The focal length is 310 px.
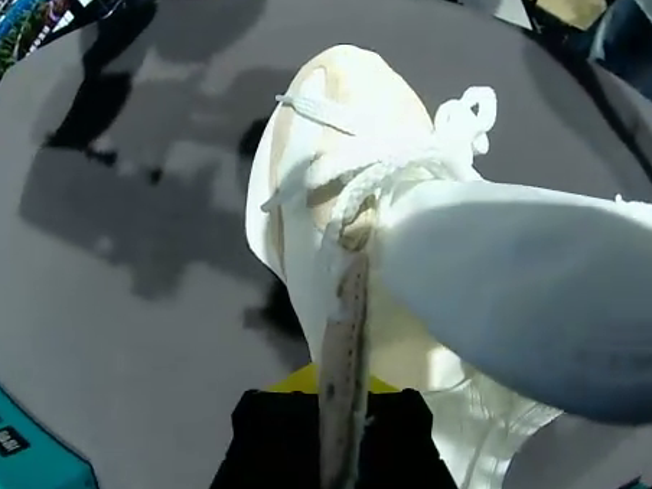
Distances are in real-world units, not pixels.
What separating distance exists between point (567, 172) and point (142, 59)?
48.0 cm

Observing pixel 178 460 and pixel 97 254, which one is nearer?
pixel 178 460

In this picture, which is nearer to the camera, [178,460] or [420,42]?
[178,460]

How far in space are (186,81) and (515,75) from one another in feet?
1.113

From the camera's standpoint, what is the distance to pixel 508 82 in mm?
239

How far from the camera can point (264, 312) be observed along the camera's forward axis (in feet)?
0.726

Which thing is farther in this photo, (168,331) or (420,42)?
(420,42)

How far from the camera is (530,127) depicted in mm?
232

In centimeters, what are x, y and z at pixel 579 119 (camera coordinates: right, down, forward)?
(28.0, -14.5, 23.2)

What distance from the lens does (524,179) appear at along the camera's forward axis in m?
0.226

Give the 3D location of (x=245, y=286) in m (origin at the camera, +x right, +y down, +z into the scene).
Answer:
(-0.061, 0.031, 0.224)

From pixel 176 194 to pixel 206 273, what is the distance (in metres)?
0.075

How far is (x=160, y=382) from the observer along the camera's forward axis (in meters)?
0.216

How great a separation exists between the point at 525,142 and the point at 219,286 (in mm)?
297

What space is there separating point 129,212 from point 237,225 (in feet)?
0.372

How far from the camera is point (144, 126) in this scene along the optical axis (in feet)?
0.816

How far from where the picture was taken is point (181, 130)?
9.65 inches

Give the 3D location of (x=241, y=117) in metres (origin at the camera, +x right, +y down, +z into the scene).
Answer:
(-0.075, -0.110, 0.243)

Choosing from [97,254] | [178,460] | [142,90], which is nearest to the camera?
[178,460]

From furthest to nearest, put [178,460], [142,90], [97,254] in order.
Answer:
[142,90], [97,254], [178,460]

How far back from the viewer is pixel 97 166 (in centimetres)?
24.7

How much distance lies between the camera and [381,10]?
0.256 metres

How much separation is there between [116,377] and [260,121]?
26.9cm
